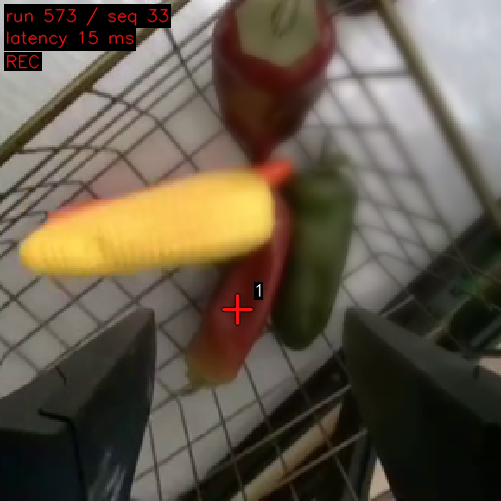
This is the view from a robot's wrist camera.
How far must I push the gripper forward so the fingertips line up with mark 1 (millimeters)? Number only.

122

